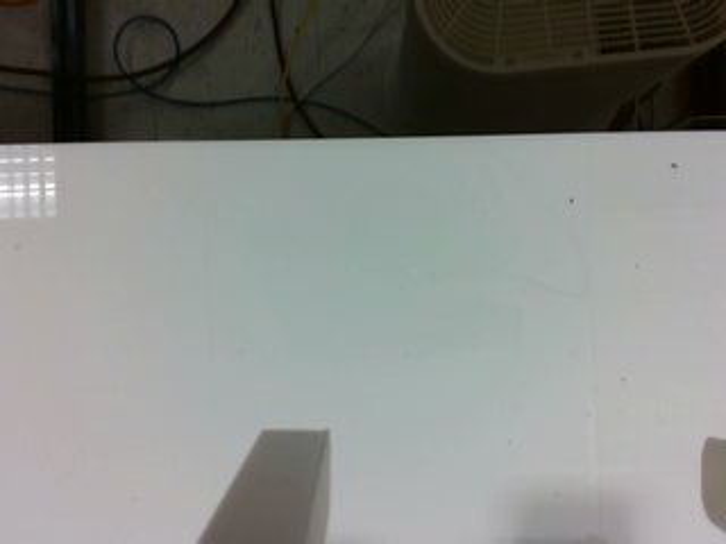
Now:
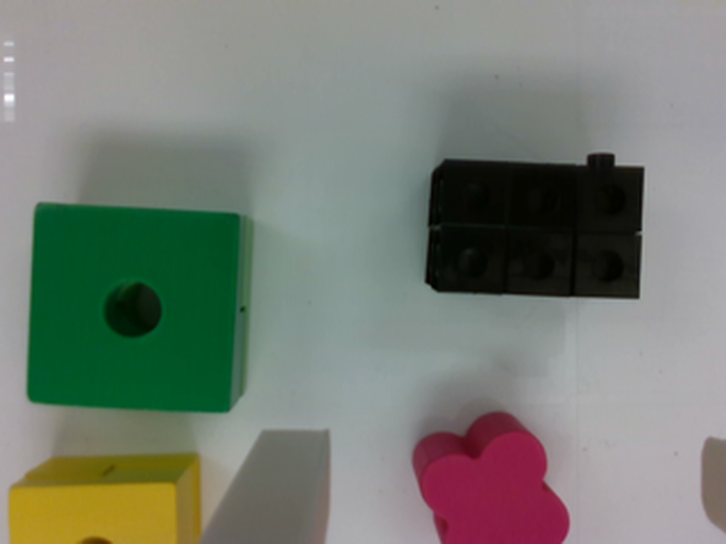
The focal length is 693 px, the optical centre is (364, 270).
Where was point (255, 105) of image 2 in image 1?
[373, 519]
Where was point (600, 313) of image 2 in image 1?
out of view
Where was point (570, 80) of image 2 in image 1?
[613, 495]
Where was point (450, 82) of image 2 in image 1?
[521, 498]
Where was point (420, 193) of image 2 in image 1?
out of view
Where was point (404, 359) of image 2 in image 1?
out of view
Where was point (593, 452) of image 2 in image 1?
out of view
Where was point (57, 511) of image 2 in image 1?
out of view
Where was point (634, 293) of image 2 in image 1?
out of view
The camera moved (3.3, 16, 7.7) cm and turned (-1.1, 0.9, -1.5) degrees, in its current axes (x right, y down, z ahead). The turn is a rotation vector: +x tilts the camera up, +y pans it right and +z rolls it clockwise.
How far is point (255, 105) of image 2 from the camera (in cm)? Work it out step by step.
Same point in image 1: (373, 519)
Lens distortion: small
Without the rotation = (373, 519) rotated by (1.1, -0.9, 1.5) degrees = (356, 504)
Parallax in y = 504 - 105 = 399 px
Pixels from centre = 504 - 270 = 234 px
Depth = (focal length × move down - pixels from centre × move ahead) / parallax = (693 × 16 - 234 × 7.7) / 399 = (11088 - 1801.8) / 399 = 9286.2 / 399 = 23.3 cm
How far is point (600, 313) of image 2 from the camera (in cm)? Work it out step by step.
Same point in image 1: out of view, so can't triangulate
Estimated depth ≈ 23.8 cm
